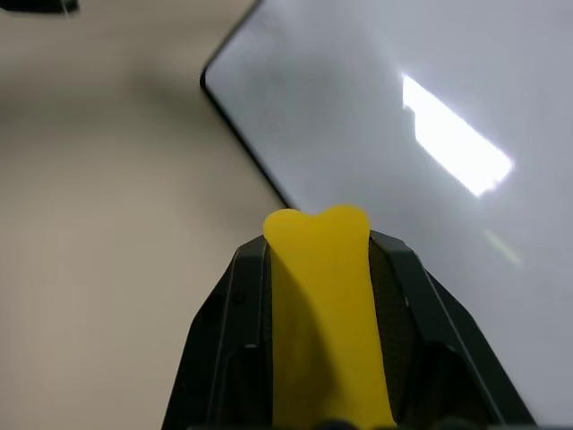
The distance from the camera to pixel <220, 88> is 21.3 centimeters.
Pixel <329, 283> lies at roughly 8.5 centimeters from the camera.
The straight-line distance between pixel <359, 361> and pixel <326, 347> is 0.8 centimeters.
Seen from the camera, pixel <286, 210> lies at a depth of 9.2 centimeters.
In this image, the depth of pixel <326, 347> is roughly 7.9 centimeters.
